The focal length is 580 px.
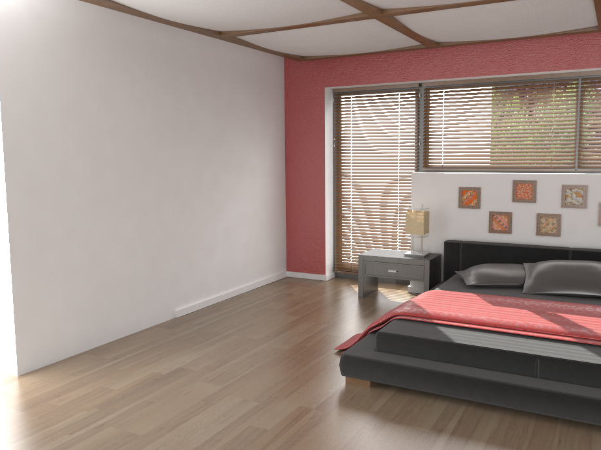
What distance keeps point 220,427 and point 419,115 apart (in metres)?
3.98

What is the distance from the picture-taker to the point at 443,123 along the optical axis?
5.77m

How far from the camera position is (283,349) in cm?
415

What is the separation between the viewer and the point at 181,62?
4889 millimetres

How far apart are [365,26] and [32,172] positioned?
8.58 ft

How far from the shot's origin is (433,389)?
3.24 m

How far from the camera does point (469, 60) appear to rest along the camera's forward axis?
540 centimetres

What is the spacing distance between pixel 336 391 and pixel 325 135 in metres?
3.43

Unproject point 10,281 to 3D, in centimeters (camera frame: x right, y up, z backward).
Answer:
(-181, -35, -362)

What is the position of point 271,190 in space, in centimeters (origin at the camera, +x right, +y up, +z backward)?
(-31, 37, -627)

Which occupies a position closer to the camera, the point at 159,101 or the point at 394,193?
the point at 159,101

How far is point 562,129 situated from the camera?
5.30m

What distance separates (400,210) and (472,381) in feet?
10.2

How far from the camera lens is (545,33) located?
4.76 metres

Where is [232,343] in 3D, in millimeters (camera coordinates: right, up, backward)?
(-509, -879, -4308)

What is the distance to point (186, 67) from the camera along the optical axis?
4.94m

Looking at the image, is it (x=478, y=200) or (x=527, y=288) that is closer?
(x=527, y=288)

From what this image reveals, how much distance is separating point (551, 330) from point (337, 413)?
1366mm

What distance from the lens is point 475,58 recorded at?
17.6 ft

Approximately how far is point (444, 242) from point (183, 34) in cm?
300

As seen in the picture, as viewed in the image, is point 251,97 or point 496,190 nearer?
point 496,190

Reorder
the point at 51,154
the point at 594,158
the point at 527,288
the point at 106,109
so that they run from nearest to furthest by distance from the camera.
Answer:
1. the point at 51,154
2. the point at 106,109
3. the point at 527,288
4. the point at 594,158

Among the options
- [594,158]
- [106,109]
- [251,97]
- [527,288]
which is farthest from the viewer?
[251,97]
